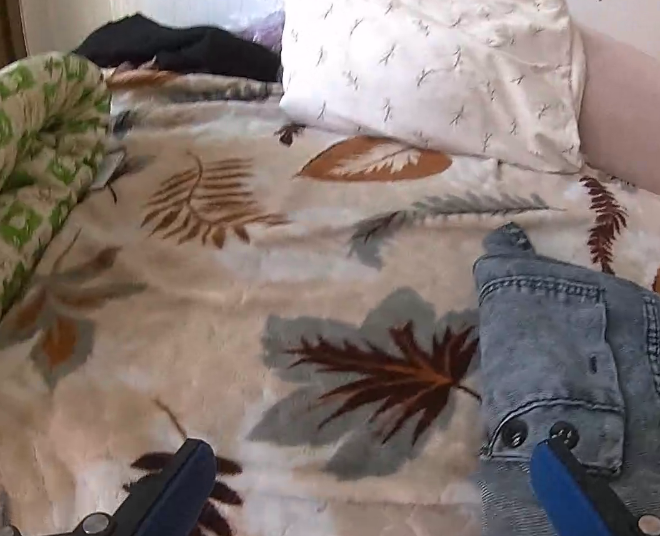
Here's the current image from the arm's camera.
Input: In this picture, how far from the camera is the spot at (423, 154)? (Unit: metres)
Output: 0.413 m
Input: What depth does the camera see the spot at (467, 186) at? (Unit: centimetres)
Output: 36.7 cm
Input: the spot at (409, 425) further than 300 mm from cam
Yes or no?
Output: no
